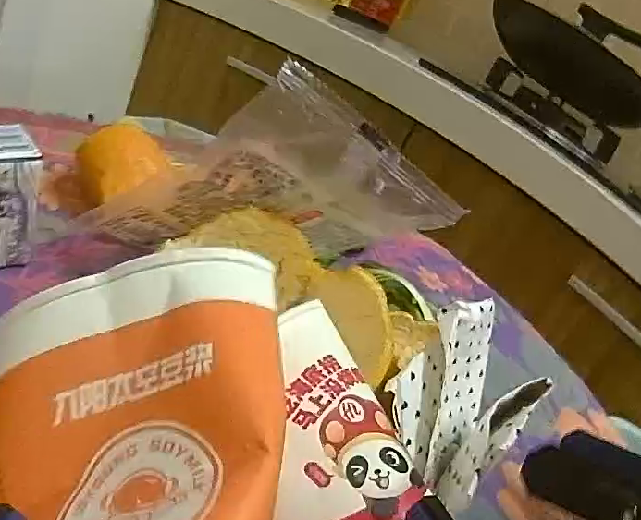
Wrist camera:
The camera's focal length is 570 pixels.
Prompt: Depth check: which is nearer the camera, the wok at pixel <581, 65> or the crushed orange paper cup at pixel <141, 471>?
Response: crushed orange paper cup

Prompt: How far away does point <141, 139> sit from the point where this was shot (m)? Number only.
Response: 0.282

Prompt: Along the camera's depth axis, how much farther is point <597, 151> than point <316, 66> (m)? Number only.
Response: 0.153

